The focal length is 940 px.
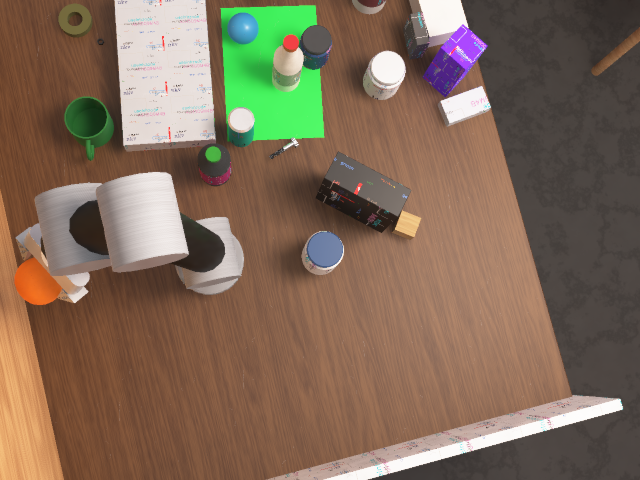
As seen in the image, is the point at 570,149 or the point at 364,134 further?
the point at 570,149

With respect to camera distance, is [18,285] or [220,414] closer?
[18,285]

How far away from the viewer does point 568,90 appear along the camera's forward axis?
107.57 inches

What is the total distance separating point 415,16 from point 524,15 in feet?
2.92

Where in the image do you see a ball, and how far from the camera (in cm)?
(243,28), 197.2 cm

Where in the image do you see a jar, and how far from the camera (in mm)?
(315, 46), 1936 mm

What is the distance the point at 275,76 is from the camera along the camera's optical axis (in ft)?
6.43

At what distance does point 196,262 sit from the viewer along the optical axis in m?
1.60

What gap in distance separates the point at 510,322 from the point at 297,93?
2.191ft

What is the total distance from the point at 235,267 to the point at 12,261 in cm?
46.8

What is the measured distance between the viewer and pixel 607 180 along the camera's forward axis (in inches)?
106.50

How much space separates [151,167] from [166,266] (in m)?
0.21

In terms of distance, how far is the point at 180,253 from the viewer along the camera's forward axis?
1.30 m

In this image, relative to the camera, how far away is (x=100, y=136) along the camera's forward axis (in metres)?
1.92

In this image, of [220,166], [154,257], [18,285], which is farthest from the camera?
[220,166]

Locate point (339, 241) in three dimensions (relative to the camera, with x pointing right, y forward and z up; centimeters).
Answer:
(3.8, 186.2, -0.3)

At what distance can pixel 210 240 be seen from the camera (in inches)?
64.56

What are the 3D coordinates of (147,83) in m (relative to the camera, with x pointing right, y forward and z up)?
(-0.356, 1.947, 0.323)

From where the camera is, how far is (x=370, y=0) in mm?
1991
